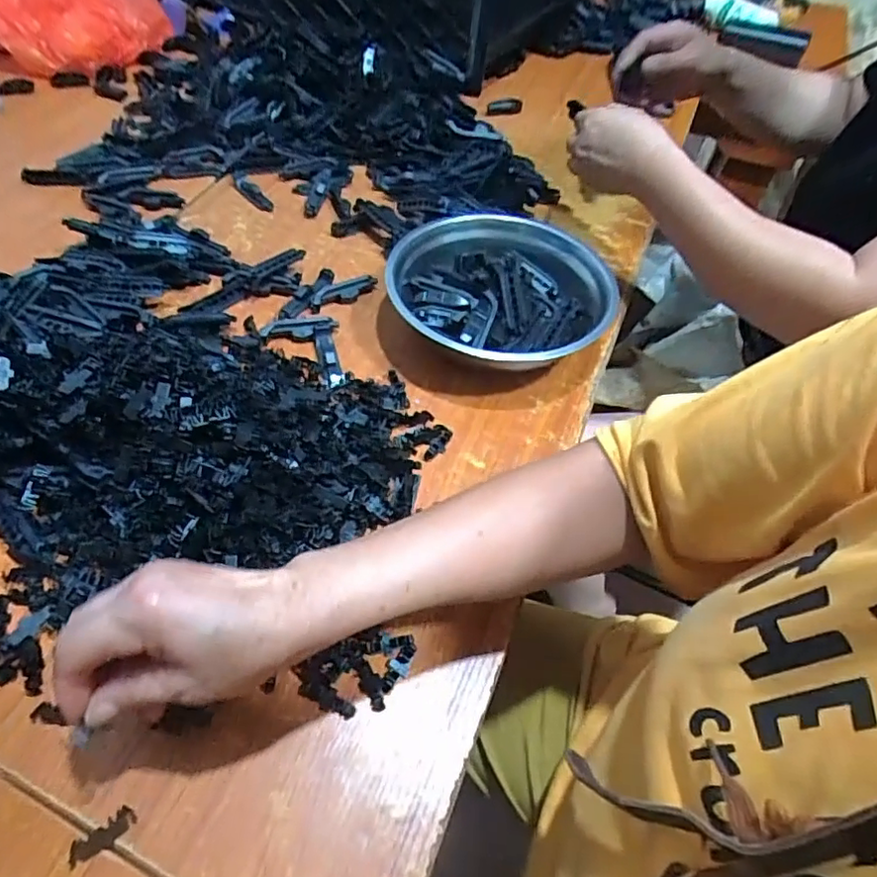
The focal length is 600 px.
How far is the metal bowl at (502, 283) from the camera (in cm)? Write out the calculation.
Edge pixels: (388, 254), (611, 323)
Real span ≈ 21.8 cm
Span in the image = √((611 − 388)² + (323 − 254)²) = 233 px
Depth = focal length × real span ÷ span in the image = 600 × 21.8 ÷ 233 = 56.1 cm
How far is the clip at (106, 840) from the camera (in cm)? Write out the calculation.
Edge pixels: (68, 864), (136, 814)
Real span ≈ 4.6 cm
Span in the image = √((136 − 68)² + (864 − 814)²) = 84 px
Depth = focal length × real span ÷ span in the image = 600 × 4.6 ÷ 84 = 32.9 cm
